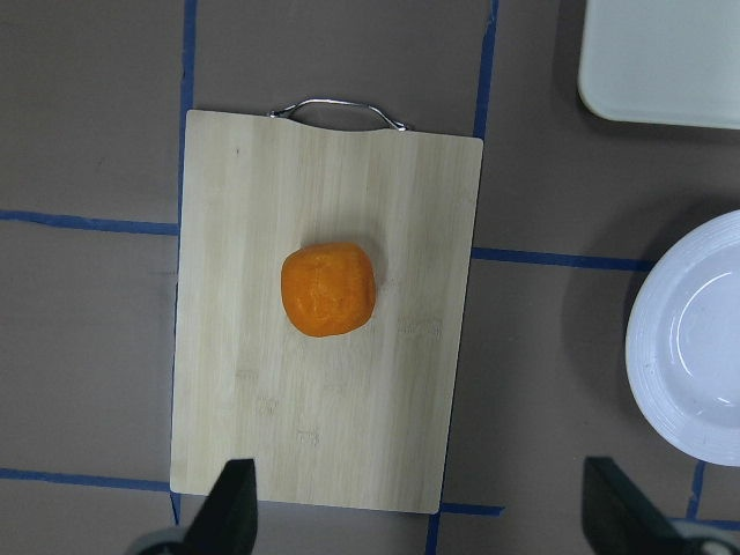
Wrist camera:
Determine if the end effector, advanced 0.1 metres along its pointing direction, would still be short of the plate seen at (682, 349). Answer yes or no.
yes
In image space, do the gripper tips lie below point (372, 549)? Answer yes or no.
No.
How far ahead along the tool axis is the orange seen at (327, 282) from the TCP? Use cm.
Approx. 22.8 centimetres.
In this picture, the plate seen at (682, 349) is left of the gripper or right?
I'd say right.
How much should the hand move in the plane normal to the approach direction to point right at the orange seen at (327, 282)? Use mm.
The gripper should go 45 millimetres to the left and 31 millimetres up.
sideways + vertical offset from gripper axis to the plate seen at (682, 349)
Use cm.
Aligning the claw with the plate seen at (682, 349) in the tool frame takes 25.6 centimetres to the right and 3.6 centimetres down.
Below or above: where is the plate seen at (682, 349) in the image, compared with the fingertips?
In the image, the plate seen at (682, 349) is above the fingertips.
